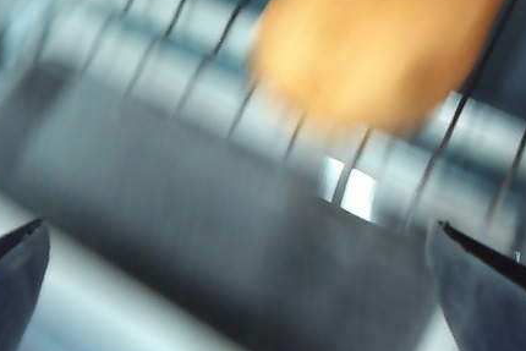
Determine whether the gripper is lined up with the orange-brown potato located at [376, 25] to a tolerance of 1.2in.
(A) No (B) Yes
Answer:
(A) No
